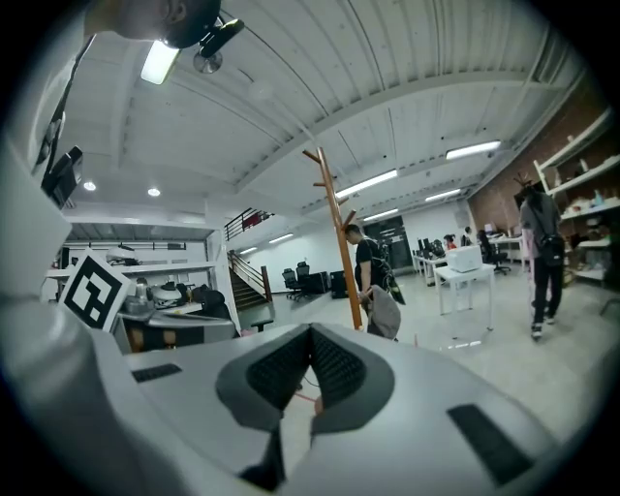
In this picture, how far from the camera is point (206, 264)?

1.332 meters

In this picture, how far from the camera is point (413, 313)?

2.108 meters

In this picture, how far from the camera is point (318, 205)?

3.673 meters

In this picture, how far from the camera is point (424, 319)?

1.792 meters

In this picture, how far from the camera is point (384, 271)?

1.319 meters

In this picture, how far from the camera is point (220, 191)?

2.037 meters

